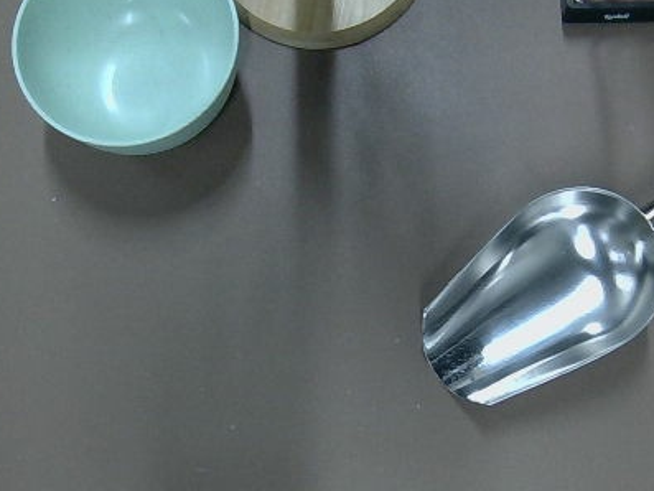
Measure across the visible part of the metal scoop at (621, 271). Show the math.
Real size: about 8.6 cm
Edge pixels: (580, 189), (647, 323)
Apparent size = sqrt((647 - 580)^2 + (323 - 189)^2) = 150 px
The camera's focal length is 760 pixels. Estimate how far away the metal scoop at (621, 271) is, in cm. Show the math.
Distance from the camera = focal length * real size / apparent size = 760 * 8.6 / 150 = 43.6 cm
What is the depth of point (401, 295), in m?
0.477
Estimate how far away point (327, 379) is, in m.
0.471
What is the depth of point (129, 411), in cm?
47.2
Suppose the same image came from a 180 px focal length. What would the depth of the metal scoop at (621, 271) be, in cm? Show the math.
Distance from the camera = focal length * real size / apparent size = 180 * 8.6 / 150 = 10.3 cm
